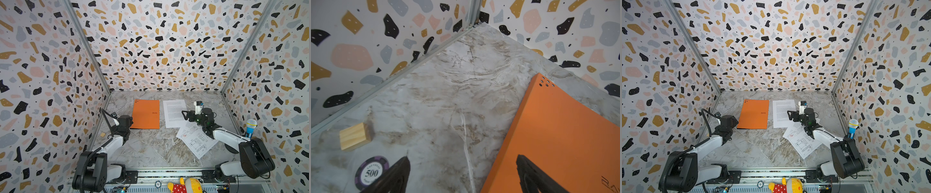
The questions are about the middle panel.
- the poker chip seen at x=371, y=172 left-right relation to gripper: left
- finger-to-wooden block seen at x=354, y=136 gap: 0.178 metres
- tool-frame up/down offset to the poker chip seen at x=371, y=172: 0.066 metres down
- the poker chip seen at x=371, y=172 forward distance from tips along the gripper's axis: 0.036 metres
